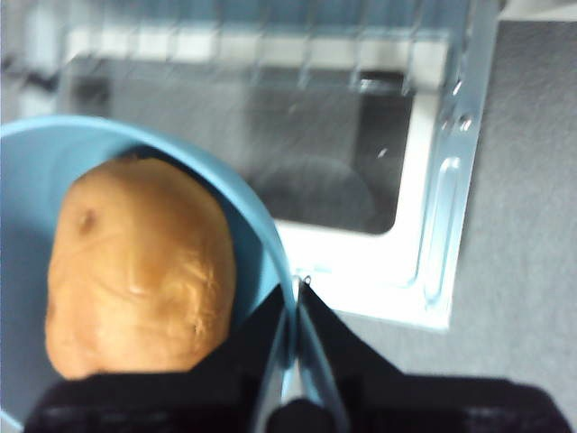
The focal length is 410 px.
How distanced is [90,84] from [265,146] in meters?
0.148

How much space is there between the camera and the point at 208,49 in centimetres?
28.0

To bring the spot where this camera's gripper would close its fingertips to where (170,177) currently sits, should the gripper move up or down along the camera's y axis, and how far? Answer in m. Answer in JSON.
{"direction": "up", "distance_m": 0.038}

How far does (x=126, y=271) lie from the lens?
116mm

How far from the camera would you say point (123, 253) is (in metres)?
0.117

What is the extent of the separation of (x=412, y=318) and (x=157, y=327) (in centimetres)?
19.3

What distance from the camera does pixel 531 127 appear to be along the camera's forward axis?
0.764 ft

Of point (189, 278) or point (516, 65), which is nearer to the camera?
point (189, 278)

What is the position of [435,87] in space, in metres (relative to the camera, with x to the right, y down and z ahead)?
(0.083, -0.076, 0.243)

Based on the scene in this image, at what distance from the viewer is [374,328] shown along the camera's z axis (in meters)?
0.276

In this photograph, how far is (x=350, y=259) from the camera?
0.892 ft

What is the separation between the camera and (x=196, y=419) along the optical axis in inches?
2.10

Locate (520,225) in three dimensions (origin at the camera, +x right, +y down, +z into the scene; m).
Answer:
(0.133, 0.006, 0.242)

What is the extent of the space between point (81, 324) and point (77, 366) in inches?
0.53

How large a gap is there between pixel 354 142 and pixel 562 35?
0.412 feet

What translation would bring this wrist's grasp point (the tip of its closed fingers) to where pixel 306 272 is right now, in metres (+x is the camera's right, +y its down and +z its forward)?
(0.007, 0.014, 0.147)

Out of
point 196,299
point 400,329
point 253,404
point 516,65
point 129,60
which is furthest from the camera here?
point 129,60

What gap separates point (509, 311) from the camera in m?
0.250

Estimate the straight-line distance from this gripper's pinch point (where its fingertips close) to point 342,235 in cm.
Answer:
14.2

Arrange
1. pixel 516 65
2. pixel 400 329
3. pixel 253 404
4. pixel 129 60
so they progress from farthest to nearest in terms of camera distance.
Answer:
pixel 129 60 > pixel 400 329 > pixel 516 65 > pixel 253 404

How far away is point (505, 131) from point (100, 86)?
28.1 centimetres

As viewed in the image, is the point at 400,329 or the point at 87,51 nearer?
the point at 400,329

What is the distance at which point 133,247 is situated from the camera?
0.385 ft

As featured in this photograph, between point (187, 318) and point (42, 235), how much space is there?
0.244ft

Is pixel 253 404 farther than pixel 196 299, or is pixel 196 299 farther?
pixel 196 299

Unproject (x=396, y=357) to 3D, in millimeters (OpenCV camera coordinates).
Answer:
(68, 96, 275)

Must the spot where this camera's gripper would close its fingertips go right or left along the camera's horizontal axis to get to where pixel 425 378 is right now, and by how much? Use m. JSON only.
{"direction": "right", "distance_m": 0.019}
